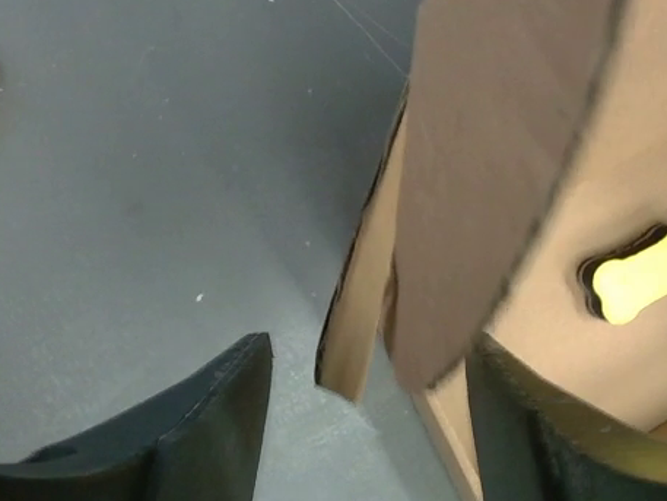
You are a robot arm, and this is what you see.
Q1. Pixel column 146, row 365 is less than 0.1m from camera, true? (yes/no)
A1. No.

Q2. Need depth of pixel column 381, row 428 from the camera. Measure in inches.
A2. I'd say 12.7in.

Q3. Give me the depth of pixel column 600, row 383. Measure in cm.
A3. It's about 34.6cm away.

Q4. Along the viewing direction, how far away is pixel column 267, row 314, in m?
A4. Looks like 0.308m.

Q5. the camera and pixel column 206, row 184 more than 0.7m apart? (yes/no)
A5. No.

